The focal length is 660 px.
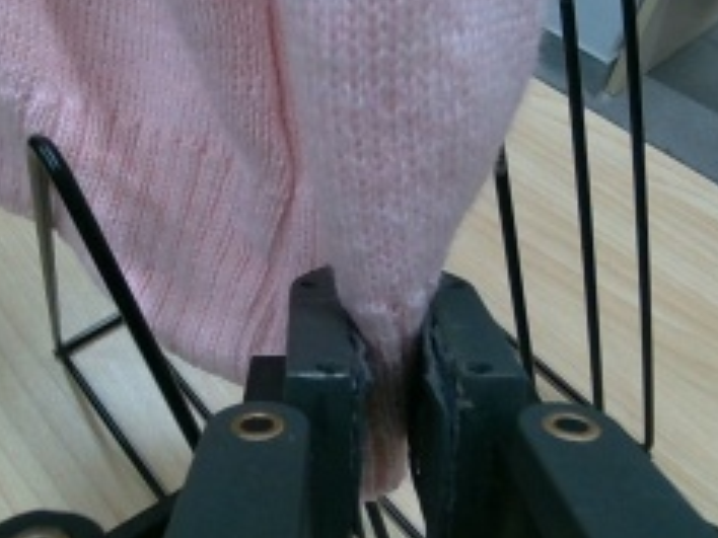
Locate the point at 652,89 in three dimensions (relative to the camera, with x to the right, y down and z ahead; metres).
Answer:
(0.634, -0.389, 1.473)

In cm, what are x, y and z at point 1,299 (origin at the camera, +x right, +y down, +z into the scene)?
(-16.2, 1.4, 28.9)

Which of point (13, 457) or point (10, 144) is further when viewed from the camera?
point (13, 457)

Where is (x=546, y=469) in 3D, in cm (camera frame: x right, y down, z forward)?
(1.8, 1.9, 6.4)

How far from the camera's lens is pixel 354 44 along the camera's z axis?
0.07 meters

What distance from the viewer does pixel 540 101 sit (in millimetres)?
418

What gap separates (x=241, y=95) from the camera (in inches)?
4.06

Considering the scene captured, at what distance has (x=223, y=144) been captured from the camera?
121 mm

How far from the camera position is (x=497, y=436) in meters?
0.08

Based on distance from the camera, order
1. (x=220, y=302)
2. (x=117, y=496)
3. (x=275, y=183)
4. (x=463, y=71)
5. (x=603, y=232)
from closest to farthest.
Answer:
(x=463, y=71), (x=275, y=183), (x=220, y=302), (x=117, y=496), (x=603, y=232)

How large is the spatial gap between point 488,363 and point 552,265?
0.26m

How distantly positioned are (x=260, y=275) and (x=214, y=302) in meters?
0.02

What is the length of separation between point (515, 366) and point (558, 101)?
1.224ft

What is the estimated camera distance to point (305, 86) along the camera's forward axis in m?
0.08

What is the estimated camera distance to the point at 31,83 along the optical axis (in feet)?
0.39

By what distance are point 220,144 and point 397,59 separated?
5.6 cm

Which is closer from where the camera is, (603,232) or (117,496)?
(117,496)

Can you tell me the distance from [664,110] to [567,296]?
4.192 ft

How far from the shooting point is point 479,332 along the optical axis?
87 millimetres

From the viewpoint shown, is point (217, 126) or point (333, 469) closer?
point (333, 469)

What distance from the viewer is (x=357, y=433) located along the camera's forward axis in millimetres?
81

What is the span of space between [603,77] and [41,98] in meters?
1.47

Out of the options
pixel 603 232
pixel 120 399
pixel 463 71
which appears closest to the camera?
pixel 463 71
